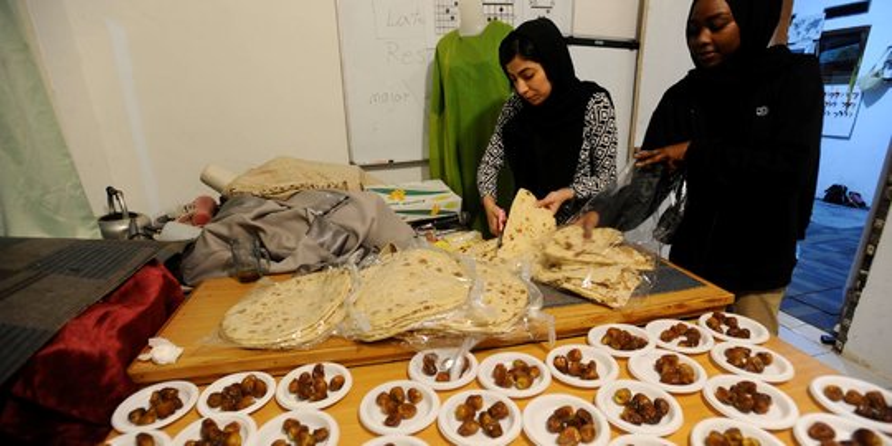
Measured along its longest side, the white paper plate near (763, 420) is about 0.5 feet.
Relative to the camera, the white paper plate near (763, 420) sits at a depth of 2.8 feet.
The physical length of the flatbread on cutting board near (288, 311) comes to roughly 0.9 feet.
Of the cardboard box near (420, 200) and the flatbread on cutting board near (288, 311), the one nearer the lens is the flatbread on cutting board.
